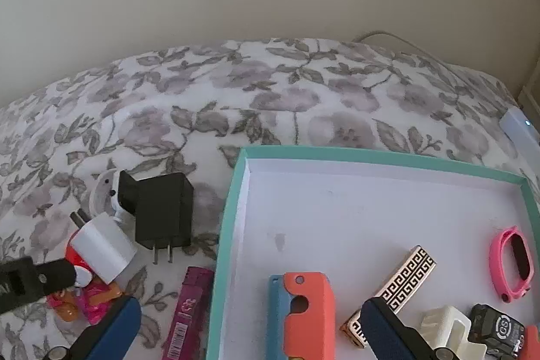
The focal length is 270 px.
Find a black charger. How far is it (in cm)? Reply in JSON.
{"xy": [163, 212], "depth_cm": 19.0}
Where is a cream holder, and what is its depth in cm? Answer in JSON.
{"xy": [448, 329], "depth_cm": 11.9}
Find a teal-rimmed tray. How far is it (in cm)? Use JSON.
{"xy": [228, 216], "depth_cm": 17.8}
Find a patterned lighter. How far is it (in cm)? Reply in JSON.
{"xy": [394, 293], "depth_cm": 15.0}
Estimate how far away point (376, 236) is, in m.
0.185
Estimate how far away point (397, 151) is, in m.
0.218
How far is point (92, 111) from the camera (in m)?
0.314
